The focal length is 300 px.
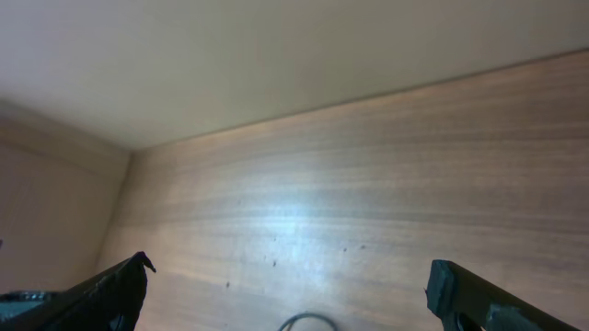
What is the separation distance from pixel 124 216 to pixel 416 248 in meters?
0.911

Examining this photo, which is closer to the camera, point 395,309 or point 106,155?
point 395,309

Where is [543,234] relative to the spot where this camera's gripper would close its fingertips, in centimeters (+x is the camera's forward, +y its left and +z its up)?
(26.5, -30.8, -5.1)

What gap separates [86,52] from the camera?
566mm

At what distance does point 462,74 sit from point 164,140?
83.6 centimetres

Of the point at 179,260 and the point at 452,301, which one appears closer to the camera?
the point at 452,301

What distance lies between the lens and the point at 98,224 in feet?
3.259

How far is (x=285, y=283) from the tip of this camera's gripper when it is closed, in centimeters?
48.5

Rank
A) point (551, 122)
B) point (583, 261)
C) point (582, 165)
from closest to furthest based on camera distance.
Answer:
point (583, 261)
point (582, 165)
point (551, 122)

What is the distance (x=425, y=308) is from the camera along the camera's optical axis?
0.405 m

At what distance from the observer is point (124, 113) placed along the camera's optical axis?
2.649 ft

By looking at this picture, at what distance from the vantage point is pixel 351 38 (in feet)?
1.452

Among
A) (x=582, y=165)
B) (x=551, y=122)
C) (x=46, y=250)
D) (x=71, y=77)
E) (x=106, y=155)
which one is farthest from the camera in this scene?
(x=106, y=155)

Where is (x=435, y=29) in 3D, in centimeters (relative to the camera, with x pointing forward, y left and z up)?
(40.7, -19.8, 18.6)

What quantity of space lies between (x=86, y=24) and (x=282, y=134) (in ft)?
1.330

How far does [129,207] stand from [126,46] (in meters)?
0.615

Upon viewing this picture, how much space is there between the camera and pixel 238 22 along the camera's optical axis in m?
0.442

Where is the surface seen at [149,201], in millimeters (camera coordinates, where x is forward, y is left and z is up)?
(916, 437, -114)

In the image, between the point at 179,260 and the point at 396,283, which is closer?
the point at 396,283

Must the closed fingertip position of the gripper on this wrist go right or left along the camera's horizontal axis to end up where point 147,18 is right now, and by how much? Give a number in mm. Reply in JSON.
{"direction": "left", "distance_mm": 223}

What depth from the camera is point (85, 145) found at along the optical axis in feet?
3.231

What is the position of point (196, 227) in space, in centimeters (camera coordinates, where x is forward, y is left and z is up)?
(74.3, 23.6, -15.6)

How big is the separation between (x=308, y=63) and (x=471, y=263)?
0.389 m

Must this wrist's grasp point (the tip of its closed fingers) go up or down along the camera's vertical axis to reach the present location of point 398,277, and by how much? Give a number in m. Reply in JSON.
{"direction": "down", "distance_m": 0.131}

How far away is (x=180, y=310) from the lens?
67.7 centimetres

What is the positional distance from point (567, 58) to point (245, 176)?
598mm

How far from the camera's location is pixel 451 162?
1.477 feet
